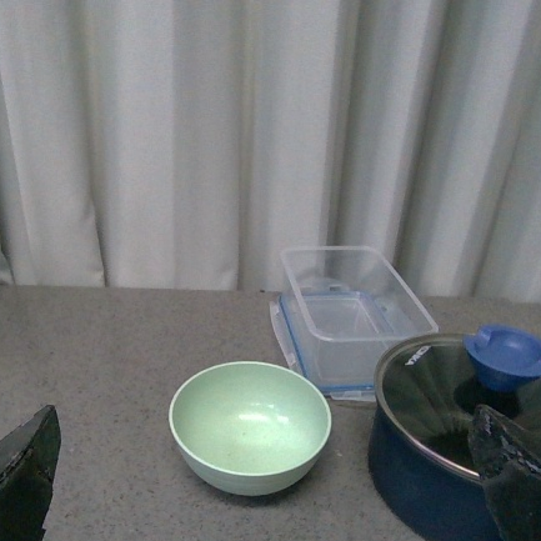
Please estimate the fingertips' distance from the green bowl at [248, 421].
0.374 m away.
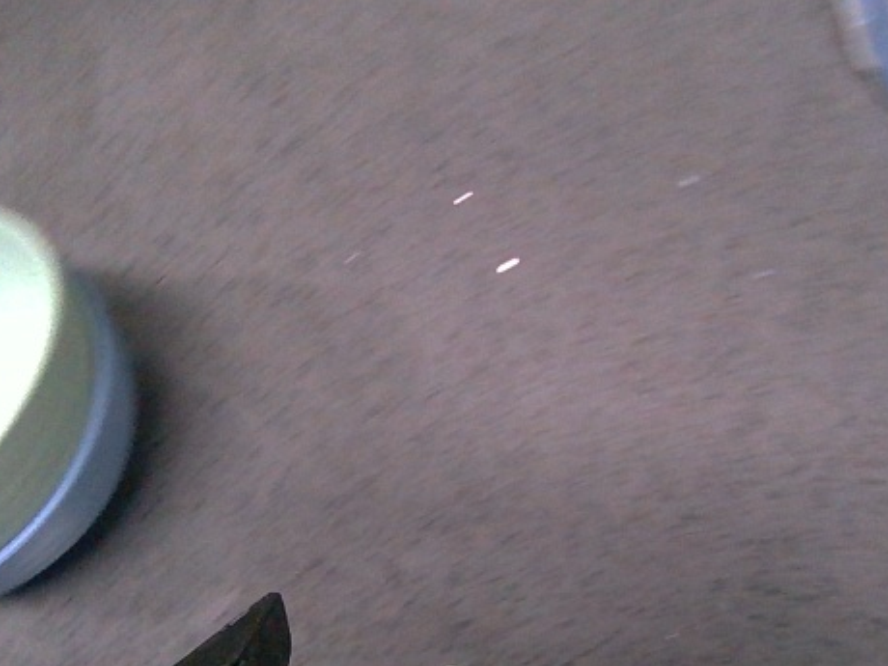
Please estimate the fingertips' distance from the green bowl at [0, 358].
0.264 m away.
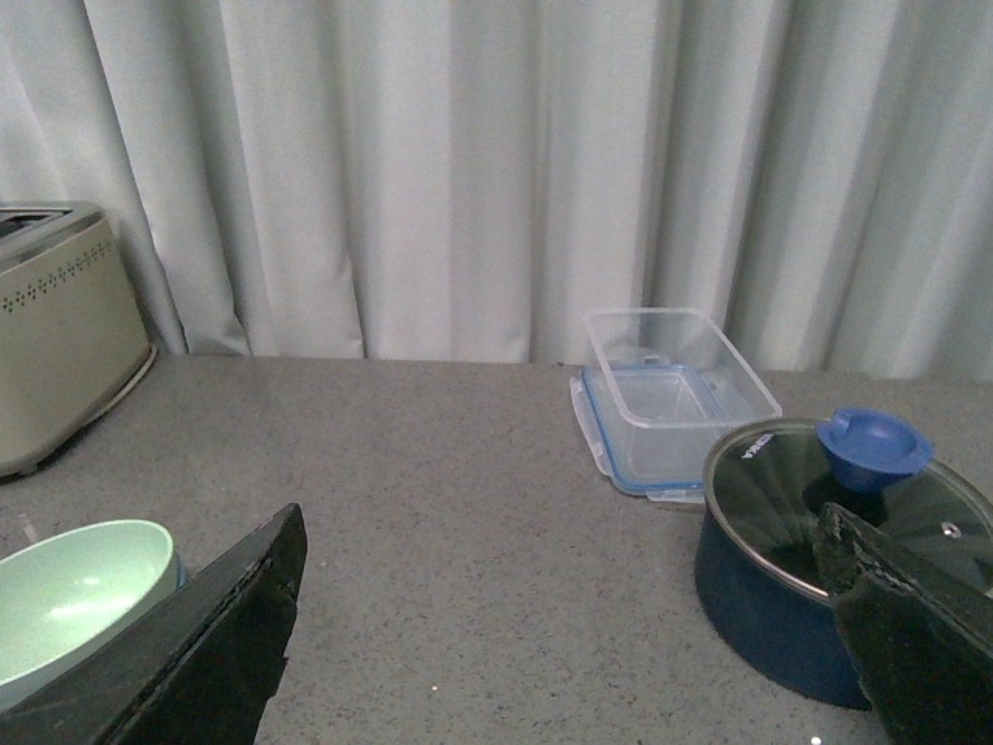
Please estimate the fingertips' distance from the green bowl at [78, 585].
0.411 m away.
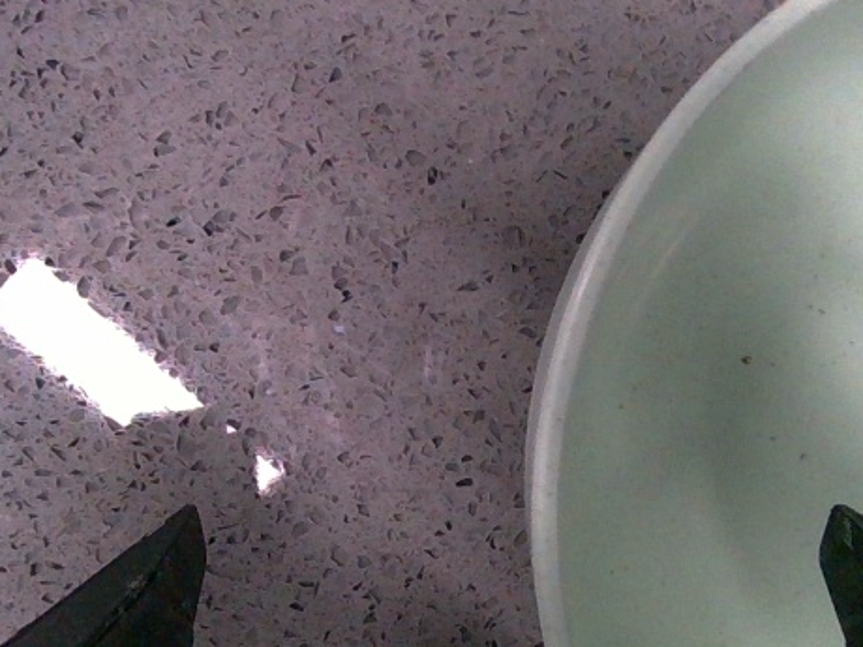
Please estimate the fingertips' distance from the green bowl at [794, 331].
0.069 m away.
